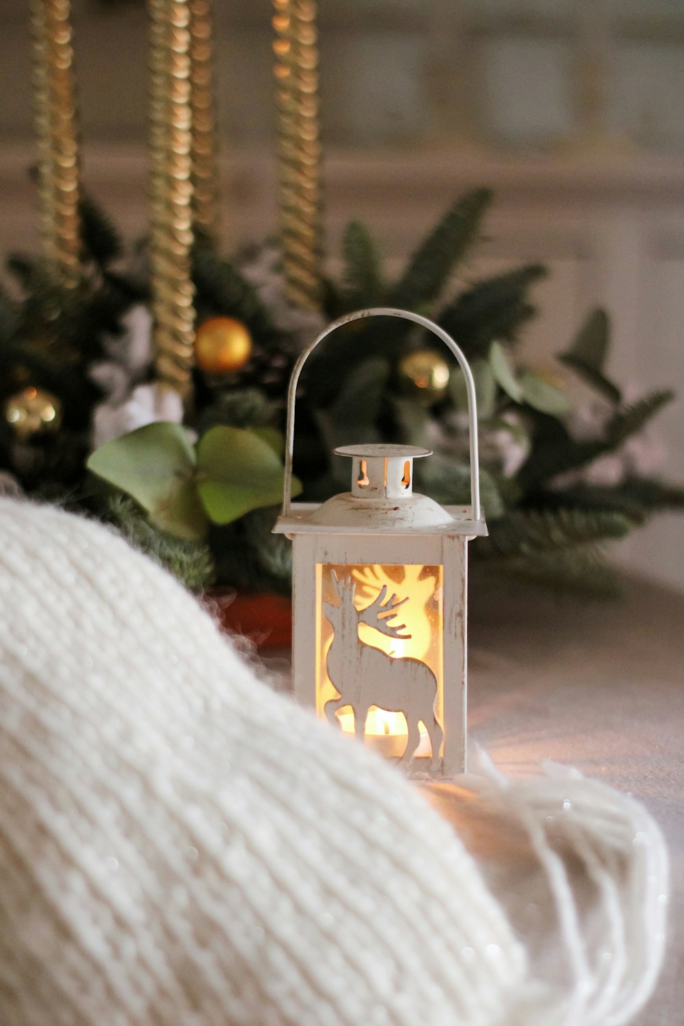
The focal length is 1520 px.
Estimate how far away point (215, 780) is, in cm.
49.5
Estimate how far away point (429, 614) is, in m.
0.613
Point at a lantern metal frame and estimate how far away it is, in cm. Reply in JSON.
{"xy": [384, 549], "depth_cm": 60.0}
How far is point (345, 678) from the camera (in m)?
0.605
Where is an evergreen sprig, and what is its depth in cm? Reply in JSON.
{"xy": [550, 531], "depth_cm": 75.8}
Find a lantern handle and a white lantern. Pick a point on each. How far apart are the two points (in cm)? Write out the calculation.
Lantern handle: at (444, 340), depth ≈ 63.0 cm
White lantern: at (384, 595), depth ≈ 60.5 cm
Offset in the image plane ≈ 10.8 cm
Depth offset = 63.0 − 60.5 = 2.5 cm
Total distance = √(offset in the image plane² + depth offset²) = √(10.8² + 2.5²) = 11.1 cm
